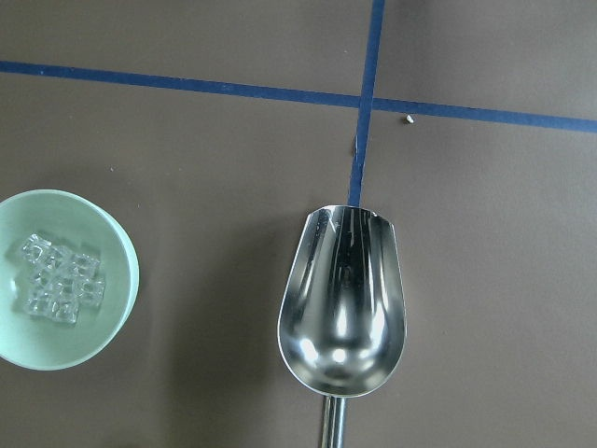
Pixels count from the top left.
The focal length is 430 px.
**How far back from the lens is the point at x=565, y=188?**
The depth is 14 inches.

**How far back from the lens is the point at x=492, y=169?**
The depth is 14 inches.

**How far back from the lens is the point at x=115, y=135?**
The depth is 15 inches.

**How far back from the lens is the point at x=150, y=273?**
The depth is 15 inches.

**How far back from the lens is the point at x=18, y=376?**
The depth is 15 inches.

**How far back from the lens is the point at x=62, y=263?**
The depth is 15 inches.

